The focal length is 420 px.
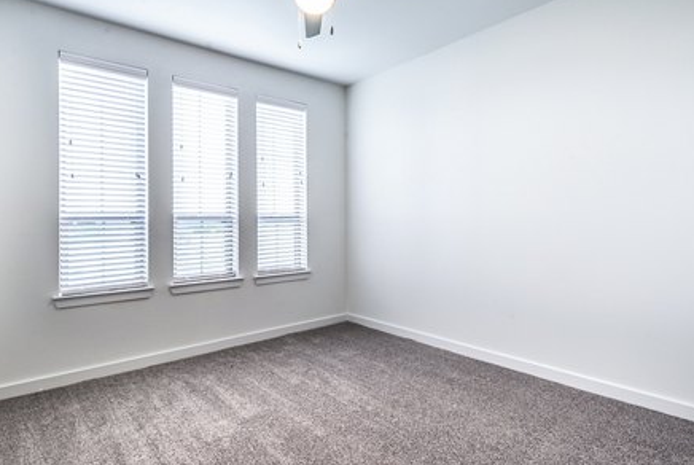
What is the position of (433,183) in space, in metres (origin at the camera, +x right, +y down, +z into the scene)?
(0.82, -0.46, 4.00)

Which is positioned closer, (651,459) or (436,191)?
(651,459)

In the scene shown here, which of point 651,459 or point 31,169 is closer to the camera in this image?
point 651,459

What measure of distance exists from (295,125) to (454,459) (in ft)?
11.2

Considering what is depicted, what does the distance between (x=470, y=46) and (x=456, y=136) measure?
29.7 inches

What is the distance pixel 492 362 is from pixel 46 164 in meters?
3.73

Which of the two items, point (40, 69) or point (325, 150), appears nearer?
point (40, 69)

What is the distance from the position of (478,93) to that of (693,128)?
5.06 ft

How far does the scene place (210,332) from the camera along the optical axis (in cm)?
386

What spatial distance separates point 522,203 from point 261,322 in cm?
264

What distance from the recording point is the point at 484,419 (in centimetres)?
260

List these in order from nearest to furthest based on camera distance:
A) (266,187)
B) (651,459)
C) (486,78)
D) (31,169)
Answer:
(651,459)
(31,169)
(486,78)
(266,187)

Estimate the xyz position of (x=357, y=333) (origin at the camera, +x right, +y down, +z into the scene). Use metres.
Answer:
(0.10, 1.05, 4.46)

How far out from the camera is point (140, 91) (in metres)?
3.40

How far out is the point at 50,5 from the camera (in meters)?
2.97

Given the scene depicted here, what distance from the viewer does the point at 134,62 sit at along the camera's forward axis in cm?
335

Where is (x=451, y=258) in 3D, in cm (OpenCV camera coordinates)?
(95, 24, 388)

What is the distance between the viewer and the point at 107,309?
3281 mm

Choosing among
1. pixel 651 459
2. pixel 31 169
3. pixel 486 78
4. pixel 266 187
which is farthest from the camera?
pixel 266 187

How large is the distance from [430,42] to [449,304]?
2.36 meters

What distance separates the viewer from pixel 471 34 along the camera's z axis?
11.8 ft

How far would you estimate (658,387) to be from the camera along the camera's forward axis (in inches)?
106

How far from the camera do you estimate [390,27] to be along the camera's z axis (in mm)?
3405
